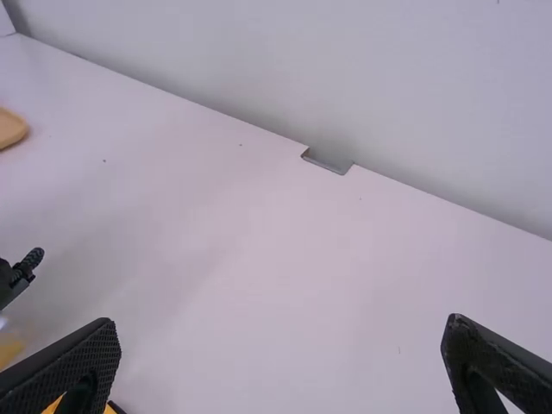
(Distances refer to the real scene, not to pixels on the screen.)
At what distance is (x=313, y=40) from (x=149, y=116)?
0.265 m

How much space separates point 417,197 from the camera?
40.6 centimetres

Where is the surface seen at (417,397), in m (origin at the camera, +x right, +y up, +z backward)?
(0.103, -0.138, -0.248)

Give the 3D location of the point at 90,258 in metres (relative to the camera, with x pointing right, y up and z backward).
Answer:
(-0.178, -0.045, -0.322)

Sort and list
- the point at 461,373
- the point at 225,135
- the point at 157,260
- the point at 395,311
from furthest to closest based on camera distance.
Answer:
the point at 225,135
the point at 157,260
the point at 395,311
the point at 461,373

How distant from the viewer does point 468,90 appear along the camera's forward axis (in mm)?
344

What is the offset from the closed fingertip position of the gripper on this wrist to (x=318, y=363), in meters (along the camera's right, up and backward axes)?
(0.032, -0.084, -0.167)

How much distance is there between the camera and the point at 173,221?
0.360 metres

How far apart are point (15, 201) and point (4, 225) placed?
36 millimetres

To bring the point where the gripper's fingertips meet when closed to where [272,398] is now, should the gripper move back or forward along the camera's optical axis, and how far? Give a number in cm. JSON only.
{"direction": "forward", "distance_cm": 14.8}

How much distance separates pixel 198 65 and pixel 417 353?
0.487 meters

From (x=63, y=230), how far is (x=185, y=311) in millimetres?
166

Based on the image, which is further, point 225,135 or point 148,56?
point 148,56

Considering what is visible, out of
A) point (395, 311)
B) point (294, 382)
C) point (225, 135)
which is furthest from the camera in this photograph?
point (225, 135)

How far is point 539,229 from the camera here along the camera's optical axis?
0.385 meters

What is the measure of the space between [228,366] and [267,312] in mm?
54

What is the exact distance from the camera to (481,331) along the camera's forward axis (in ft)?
0.257

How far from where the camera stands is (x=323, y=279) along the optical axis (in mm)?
317

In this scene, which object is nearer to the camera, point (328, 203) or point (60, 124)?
point (328, 203)

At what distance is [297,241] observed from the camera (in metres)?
0.348

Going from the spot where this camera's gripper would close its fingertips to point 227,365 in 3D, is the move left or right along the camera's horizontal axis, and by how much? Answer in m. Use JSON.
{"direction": "left", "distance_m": 0.039}

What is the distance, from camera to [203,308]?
29.1 centimetres

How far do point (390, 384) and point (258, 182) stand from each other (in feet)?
0.830

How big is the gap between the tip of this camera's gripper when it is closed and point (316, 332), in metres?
0.199

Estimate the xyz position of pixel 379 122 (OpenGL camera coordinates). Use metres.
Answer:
(0.126, 0.110, -0.418)

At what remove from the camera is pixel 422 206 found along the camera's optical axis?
395 mm

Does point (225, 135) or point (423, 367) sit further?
point (225, 135)
